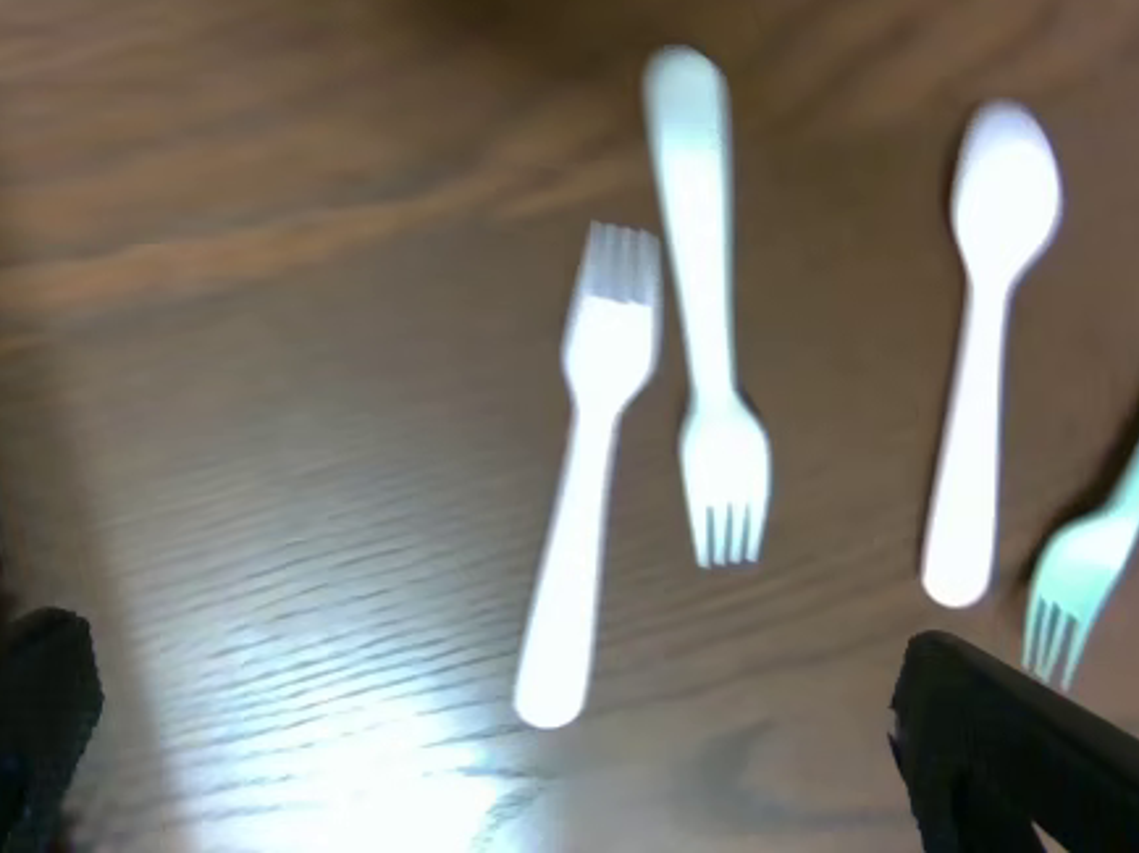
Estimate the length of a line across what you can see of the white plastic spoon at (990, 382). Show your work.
Physical size ≈ 15.9 cm
Opposite edges: (973, 601), (1014, 104)
Size in pixels = √((1014 − 973)² + (601 − 104)²) = 499 px
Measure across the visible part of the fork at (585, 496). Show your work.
Physical size ≈ 16.2 cm
Opposite edges: (547, 728), (630, 228)
Size in pixels = √((630 − 547)² + (728 − 228)²) = 507 px
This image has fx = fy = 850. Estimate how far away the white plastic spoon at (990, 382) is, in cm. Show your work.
Distance = focal length × physical size / size in pixels = 850 × 15.9 / 499 = 27.1 cm
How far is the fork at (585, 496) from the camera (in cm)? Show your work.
Distance = focal length × physical size / size in pixels = 850 × 16.2 / 507 = 27.2 cm
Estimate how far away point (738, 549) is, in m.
0.27
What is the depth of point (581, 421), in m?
0.27
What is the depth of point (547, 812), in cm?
27.9
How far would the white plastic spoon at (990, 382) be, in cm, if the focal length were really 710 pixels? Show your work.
Distance = focal length × physical size / size in pixels = 710 × 15.9 / 499 = 22.6 cm
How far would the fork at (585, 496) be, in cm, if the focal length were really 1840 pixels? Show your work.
Distance = focal length × physical size / size in pixels = 1840 × 16.2 / 507 = 58.8 cm
